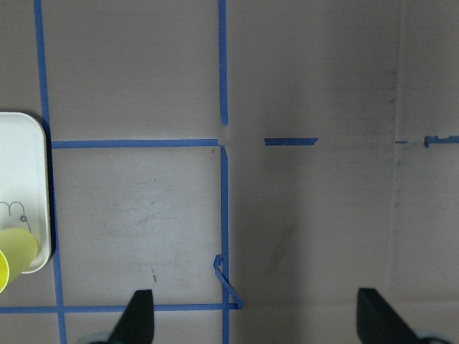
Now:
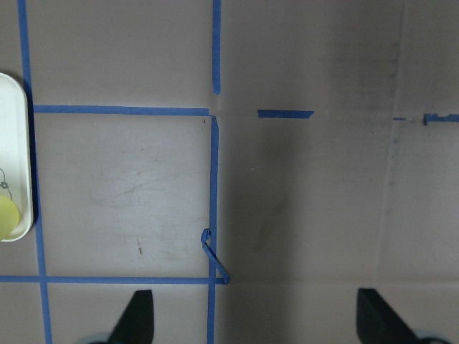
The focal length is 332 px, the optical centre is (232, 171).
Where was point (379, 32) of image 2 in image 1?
[377, 61]
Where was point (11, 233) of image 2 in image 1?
[30, 265]
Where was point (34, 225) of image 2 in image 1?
[51, 256]
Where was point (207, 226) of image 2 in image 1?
[219, 252]
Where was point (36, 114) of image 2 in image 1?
[54, 150]
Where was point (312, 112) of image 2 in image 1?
[316, 139]
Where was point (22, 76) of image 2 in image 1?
[41, 115]
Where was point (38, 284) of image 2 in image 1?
[55, 314]
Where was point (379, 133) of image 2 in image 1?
[382, 156]
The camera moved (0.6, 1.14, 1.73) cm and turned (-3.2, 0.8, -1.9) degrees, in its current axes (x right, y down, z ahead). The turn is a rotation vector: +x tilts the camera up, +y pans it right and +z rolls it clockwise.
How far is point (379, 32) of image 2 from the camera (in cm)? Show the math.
Match in image 1: (377, 61)
Lens distortion: small
Without the rotation = (377, 61) rotated by (3.2, -0.8, 1.9) degrees = (378, 46)
Shift in y = 46 - 32 = 14 px
Pixels from centre = 46 - 171 = -125 px
Depth = (focal length × move down - pixels from centre × move ahead) / shift = (332 × 1.14 - (-125) × 1.73) / 14 = (378.48 - (-216.25)) / 14 = 594.73 / 14 = 42.5 cm
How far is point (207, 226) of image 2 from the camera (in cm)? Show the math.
Match in image 1: (219, 252)
Lens distortion: small
Without the rotation = (219, 252) rotated by (3.2, -0.8, 1.9) degrees = (212, 232)
Shift in y = 232 - 226 = 6 px, too small to triangulate
Depth ≈ 46.4 cm
